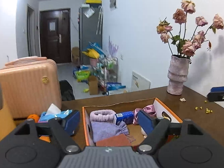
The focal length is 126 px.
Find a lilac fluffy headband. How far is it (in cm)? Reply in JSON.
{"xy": [102, 114], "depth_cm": 47.3}
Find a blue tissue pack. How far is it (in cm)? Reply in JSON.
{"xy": [124, 117], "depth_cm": 44.6}
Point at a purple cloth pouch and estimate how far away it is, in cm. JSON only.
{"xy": [108, 129], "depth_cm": 40.1}
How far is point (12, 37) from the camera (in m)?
1.884
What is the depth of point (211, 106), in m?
0.559
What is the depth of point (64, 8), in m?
3.875
